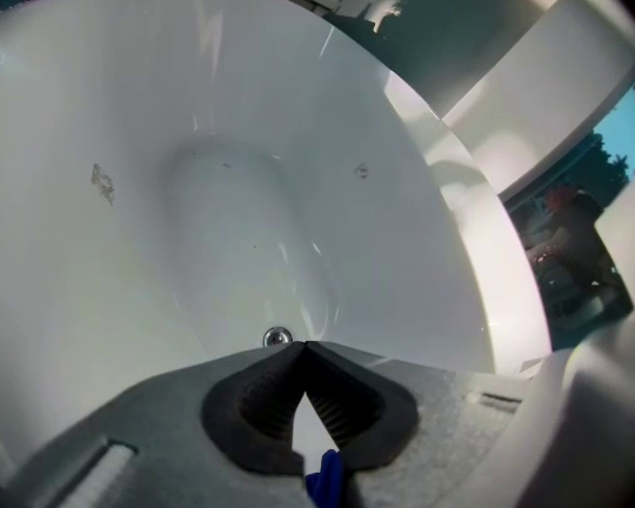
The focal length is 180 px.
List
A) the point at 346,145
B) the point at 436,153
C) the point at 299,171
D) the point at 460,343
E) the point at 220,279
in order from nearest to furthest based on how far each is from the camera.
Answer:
the point at 460,343
the point at 436,153
the point at 220,279
the point at 346,145
the point at 299,171

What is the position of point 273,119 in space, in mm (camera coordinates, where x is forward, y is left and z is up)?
(515, 145, 464)

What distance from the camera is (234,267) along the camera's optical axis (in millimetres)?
398

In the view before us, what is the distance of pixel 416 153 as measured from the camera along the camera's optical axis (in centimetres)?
32.1

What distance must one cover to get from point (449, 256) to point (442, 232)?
0.047 m

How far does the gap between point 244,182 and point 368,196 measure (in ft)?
1.205

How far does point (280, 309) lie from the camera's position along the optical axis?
1.311 ft

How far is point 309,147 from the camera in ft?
1.641

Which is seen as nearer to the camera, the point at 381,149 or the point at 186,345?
the point at 186,345

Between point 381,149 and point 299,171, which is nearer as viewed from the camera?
point 381,149

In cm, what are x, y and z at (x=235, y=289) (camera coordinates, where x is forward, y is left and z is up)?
(37.9, 18.7, -8.3)

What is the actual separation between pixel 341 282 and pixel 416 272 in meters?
0.179

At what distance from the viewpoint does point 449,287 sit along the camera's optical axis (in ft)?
0.934

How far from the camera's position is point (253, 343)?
0.346 metres

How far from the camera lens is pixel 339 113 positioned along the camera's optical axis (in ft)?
1.390

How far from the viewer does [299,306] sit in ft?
1.374

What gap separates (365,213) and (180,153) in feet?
1.986

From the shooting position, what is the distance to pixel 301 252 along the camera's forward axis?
47.4cm

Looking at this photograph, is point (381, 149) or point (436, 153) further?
point (381, 149)

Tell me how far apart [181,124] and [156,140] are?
0.103 m

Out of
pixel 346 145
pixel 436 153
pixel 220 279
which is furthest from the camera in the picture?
pixel 346 145

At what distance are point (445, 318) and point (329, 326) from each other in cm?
25.6

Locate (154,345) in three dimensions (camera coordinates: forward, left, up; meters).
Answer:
(0.259, 0.336, -0.191)
